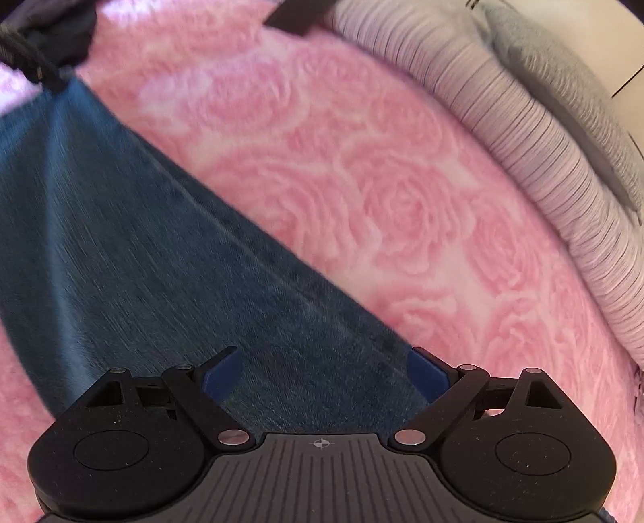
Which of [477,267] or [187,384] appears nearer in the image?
[187,384]

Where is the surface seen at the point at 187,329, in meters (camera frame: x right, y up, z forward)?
(-0.075, -0.029, 0.160)

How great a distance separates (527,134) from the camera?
0.898 ft

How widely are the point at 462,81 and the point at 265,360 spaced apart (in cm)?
38.8

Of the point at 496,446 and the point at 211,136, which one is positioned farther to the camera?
the point at 211,136

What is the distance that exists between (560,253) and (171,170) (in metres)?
0.456

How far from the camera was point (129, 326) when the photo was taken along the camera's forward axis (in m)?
0.150

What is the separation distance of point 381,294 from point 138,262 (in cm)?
16.3

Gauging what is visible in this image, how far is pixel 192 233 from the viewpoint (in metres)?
0.181

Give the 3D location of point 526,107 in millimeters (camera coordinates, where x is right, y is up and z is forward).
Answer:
(265, 218, 264)

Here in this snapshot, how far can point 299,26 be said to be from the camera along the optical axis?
0.315 m

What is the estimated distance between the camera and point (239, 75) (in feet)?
0.806

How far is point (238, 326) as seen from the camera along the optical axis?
16.9 centimetres

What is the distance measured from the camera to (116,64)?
0.699ft

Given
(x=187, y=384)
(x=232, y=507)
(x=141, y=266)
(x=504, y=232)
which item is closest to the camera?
(x=232, y=507)

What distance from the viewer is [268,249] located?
7.61 inches

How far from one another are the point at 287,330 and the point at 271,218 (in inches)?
3.06
